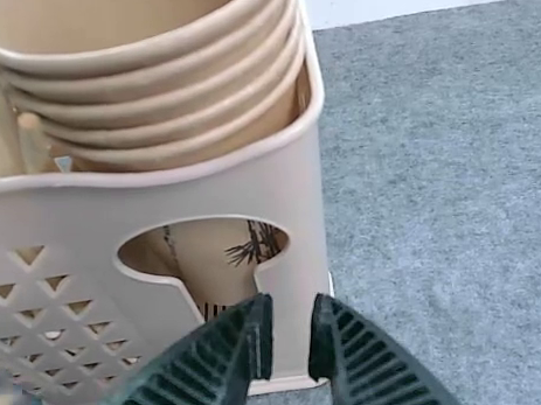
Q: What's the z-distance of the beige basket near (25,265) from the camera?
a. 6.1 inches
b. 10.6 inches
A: a
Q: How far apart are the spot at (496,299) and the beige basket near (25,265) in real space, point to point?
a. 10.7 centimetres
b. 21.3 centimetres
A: b
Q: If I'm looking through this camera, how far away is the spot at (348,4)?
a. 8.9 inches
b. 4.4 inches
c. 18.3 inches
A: c
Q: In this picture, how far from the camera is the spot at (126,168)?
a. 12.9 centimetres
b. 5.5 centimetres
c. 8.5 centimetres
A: a
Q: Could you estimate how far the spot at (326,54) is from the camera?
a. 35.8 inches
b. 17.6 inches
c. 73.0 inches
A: b
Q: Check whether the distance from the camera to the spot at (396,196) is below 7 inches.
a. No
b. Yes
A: a
